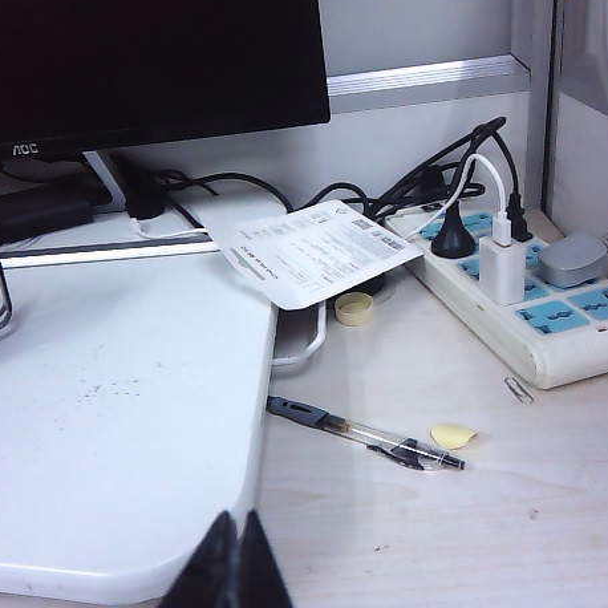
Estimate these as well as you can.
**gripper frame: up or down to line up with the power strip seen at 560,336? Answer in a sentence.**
In the tool frame, pointing straight at the power strip seen at 560,336 requires the gripper to move down.

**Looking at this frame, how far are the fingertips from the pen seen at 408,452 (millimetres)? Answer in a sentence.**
Measured at the fingertips, my distance to the pen seen at 408,452 is 280 mm.

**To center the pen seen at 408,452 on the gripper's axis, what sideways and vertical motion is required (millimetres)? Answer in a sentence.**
To center the pen seen at 408,452 on the tool axis, the gripper moves 72 mm to the right and 189 mm down.

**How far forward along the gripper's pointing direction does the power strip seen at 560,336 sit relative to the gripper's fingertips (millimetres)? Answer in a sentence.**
For the fingertips to be even with the power strip seen at 560,336, the arm must advance 260 mm.

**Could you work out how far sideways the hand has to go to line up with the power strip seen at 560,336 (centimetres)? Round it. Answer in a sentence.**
Centering the tool tip on the power strip seen at 560,336 calls for a sideways translation of 18 cm to the right.

